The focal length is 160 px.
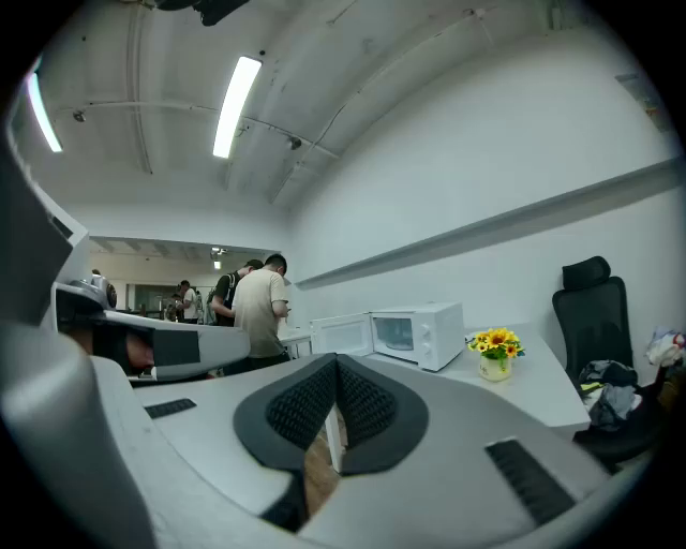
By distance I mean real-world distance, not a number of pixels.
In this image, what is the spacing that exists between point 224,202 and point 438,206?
3380 mm

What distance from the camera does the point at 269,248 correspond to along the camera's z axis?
2972 millimetres

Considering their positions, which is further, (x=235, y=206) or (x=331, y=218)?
(x=235, y=206)

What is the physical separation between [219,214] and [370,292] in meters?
2.92

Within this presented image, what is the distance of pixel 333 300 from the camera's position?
7.697ft

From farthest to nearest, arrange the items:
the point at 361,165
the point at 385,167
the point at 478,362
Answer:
the point at 361,165 → the point at 385,167 → the point at 478,362

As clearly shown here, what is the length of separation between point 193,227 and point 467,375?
11.900 feet

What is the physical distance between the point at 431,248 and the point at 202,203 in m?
3.58

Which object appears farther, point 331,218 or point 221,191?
point 221,191

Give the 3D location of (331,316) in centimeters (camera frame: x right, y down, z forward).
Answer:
(-14.6, 66.6, 238.1)

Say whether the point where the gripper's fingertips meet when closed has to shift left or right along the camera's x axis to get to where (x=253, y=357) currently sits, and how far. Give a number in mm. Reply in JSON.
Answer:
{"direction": "left", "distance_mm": 615}

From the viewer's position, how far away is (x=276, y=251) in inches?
121.25

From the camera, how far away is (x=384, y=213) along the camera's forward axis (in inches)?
58.88

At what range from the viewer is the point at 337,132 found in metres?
1.69

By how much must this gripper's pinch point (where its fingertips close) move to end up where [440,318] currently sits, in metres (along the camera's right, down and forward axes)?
(0.410, 0.137, 0.482)

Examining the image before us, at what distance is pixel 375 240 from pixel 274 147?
2.07 meters

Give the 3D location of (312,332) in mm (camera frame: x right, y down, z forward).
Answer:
(-151, 315, 809)

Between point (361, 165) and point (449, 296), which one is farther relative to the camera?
point (361, 165)

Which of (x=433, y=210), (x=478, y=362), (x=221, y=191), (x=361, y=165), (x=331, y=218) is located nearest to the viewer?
(x=478, y=362)

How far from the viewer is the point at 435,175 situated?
3.557 feet

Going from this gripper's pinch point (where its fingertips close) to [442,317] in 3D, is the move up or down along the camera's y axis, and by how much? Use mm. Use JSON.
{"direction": "down", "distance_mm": 136}

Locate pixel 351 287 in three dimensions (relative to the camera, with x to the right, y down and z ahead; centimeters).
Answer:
(12.3, 19.5, 205.9)

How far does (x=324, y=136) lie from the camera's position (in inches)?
68.82

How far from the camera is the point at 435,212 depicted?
1.11 m

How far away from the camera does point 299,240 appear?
115.28 inches

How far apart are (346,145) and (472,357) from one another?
2595 millimetres

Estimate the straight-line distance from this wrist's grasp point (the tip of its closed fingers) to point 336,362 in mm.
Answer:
11
